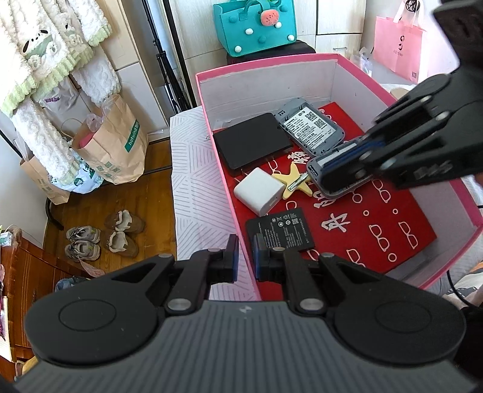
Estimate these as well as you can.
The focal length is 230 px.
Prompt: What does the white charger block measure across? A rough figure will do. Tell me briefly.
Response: Roughly 4 cm.

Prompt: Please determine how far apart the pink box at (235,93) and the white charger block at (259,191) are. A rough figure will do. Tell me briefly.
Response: Looks like 14 cm.

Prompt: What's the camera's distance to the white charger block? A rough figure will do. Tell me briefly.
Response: Roughly 24 cm.

